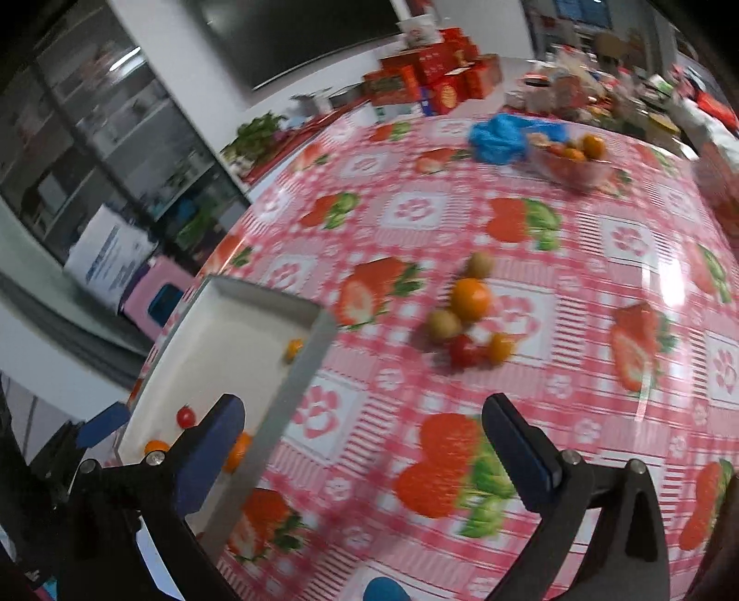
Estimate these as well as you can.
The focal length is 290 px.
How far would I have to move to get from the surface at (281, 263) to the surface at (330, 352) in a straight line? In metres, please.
0.164 m

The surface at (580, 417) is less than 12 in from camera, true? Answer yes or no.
yes

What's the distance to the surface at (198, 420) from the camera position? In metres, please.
0.259 m

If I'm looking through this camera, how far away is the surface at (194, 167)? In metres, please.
1.135 m

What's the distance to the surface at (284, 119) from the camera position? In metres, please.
1.444 m

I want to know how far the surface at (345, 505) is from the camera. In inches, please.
6.8 in

